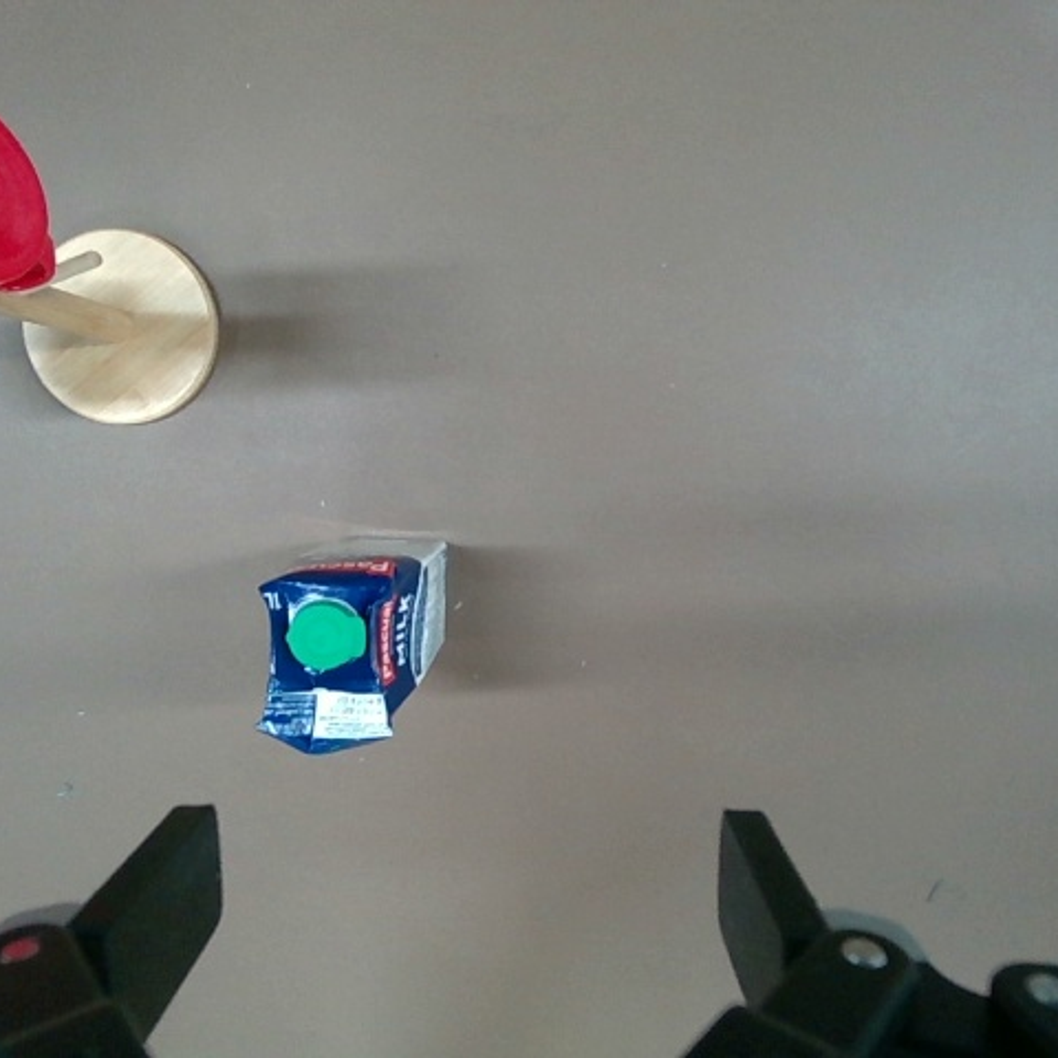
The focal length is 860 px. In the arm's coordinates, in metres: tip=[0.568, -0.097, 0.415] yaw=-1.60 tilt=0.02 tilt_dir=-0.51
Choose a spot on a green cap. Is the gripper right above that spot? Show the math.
Green cap: pixel (327, 638)
Spot straight below the gripper: (504, 583)
Gap right in the picture ≈ -0.078 m
Gap up in the picture ≈ 0.002 m
Picture right, in the arm's axes = (cos(yaw), sin(yaw)) = (cos(-1.60), sin(-1.60)) = (-0.029, -1.000)
Picture up, in the arm's axes = (-sin(yaw), cos(yaw)) = (1.000, -0.029)
Move = gap right * picture right + gap up * picture up = -0.078 * (-0.029, -1.000) + 0.002 * (1.000, -0.029) = (0.004, 0.078) m
Target = tip + move = (0.568, -0.097) + (0.004, 0.078) = (0.572, -0.019) m
Length of the move = sqrt(0.004^2 + 0.078^2) = 0.078 m
Lined up (within 0.02 m)? 0.078 >= 0.02, so no
